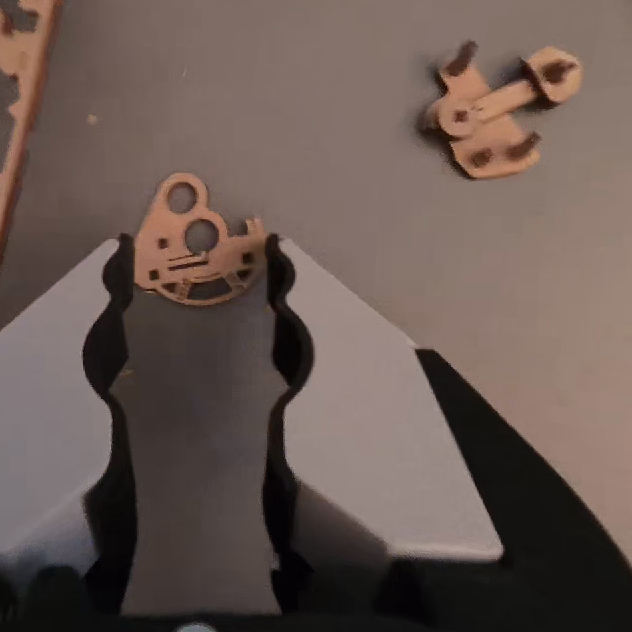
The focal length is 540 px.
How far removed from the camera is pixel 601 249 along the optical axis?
0.164 metres

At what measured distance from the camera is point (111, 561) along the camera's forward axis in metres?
0.158

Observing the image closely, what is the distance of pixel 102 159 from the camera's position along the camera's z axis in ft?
0.525

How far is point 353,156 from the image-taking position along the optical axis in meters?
0.162

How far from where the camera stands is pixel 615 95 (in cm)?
16.4

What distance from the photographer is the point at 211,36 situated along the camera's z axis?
0.161 meters

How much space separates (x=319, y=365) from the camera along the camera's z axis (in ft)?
0.305

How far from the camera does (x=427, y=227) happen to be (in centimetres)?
16.3

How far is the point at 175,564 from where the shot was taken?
6.34 inches
